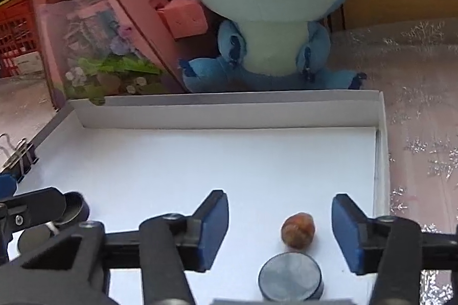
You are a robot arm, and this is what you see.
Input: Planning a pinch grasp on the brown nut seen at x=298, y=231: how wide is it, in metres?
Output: Something like 0.018 metres.
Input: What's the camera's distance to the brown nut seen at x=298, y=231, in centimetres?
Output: The brown nut seen at x=298, y=231 sits about 20.3 centimetres away.
